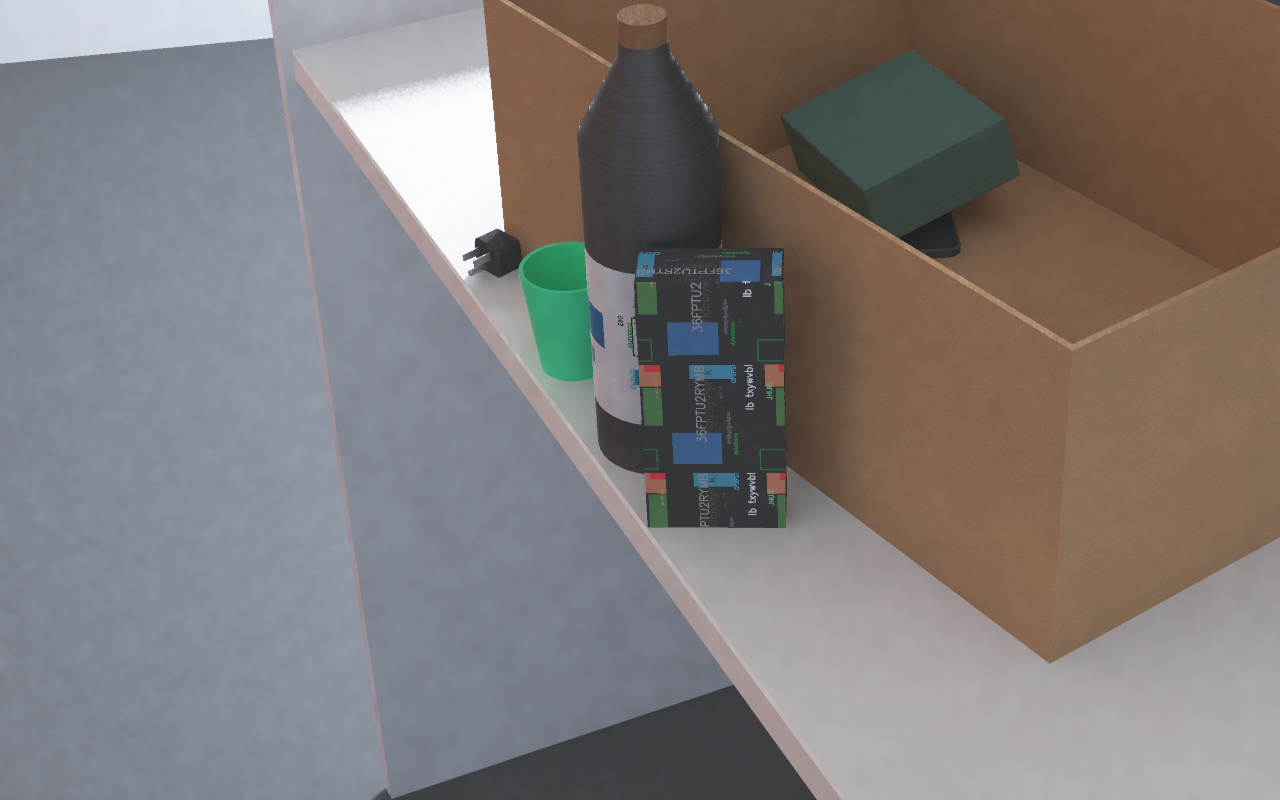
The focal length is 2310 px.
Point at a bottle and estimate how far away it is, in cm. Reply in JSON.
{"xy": [639, 205], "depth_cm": 140.9}
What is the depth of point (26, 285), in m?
3.569
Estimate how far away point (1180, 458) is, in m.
1.335
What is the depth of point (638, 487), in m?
1.514
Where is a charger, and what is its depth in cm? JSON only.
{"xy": [495, 253], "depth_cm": 172.5}
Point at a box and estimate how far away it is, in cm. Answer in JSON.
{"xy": [901, 144], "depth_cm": 172.8}
